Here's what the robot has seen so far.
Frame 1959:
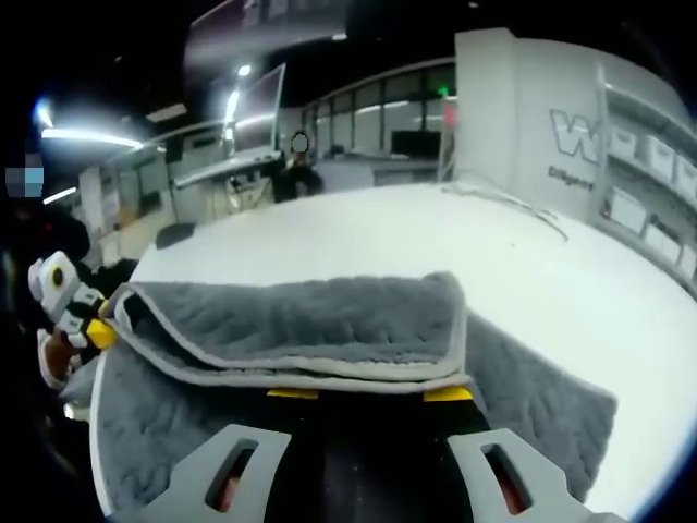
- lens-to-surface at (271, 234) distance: 14.5 in
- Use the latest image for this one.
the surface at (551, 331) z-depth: 6.3 in
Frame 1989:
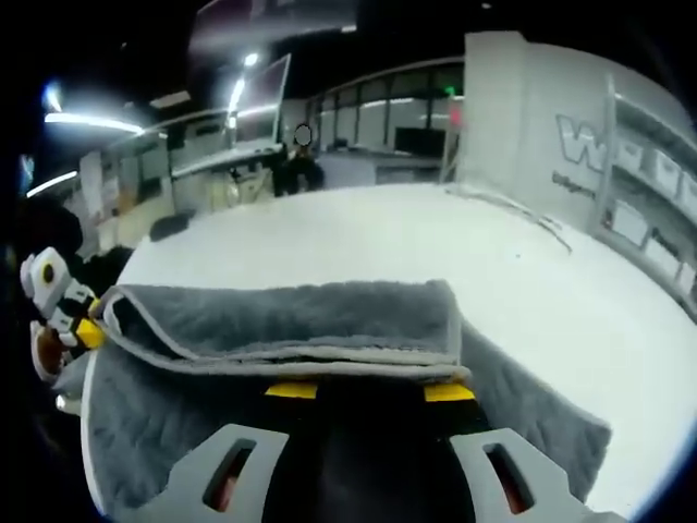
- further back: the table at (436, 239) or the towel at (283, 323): the table
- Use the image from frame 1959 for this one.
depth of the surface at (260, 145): 18.0 in
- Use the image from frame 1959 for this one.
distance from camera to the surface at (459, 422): 2.4 in
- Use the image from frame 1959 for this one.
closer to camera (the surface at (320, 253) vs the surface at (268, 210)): the surface at (320, 253)
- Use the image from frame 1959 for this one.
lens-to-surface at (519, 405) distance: 4.0 in
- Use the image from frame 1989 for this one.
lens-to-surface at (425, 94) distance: 108.3 in
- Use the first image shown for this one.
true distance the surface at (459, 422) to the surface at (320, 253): 10.5 in
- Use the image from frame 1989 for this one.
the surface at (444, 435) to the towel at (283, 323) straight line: 4.1 in
